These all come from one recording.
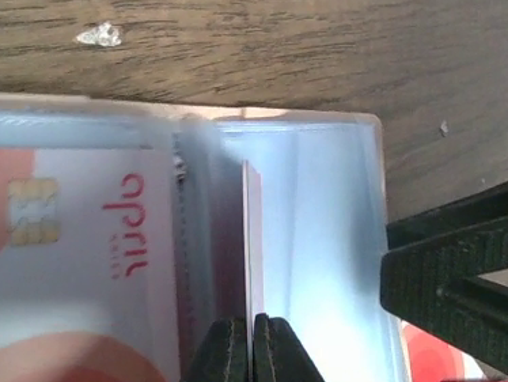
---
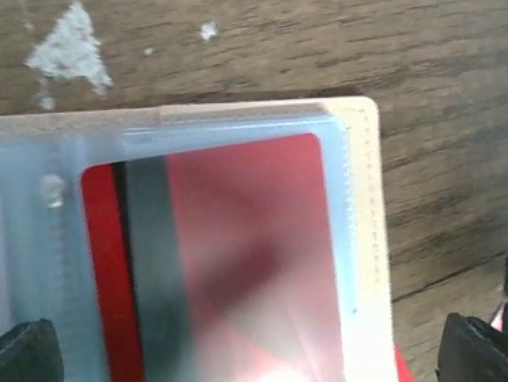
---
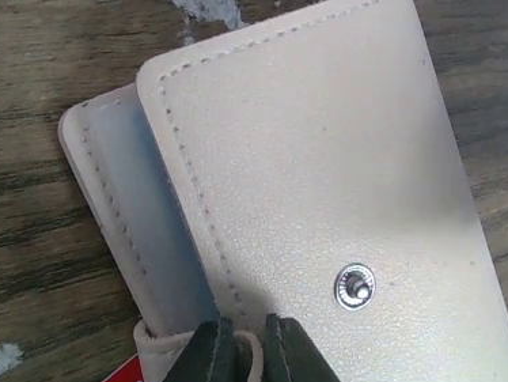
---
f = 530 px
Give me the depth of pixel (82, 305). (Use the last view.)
It's 9.7 cm away.
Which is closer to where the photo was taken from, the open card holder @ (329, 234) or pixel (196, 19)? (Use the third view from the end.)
That's pixel (196, 19).
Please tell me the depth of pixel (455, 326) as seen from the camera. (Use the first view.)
13.4 cm from the camera.
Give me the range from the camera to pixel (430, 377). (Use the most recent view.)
11.4 cm from the camera.
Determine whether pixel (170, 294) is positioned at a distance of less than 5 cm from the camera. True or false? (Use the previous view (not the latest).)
false
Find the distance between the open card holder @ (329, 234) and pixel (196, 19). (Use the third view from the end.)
Roughly 6.9 cm.
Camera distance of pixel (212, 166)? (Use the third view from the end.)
Approximately 12.8 cm.
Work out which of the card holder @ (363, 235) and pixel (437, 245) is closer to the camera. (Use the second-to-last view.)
The card holder @ (363, 235) is closer to the camera.
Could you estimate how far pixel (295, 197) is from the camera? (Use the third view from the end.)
About 14.6 cm from the camera.
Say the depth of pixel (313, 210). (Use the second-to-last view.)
It's 12.4 cm away.
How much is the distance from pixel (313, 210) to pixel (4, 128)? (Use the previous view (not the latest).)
About 6.8 cm apart.
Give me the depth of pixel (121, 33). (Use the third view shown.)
Estimated at 9.8 cm.
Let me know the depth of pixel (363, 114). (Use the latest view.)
I'd estimate 10.5 cm.
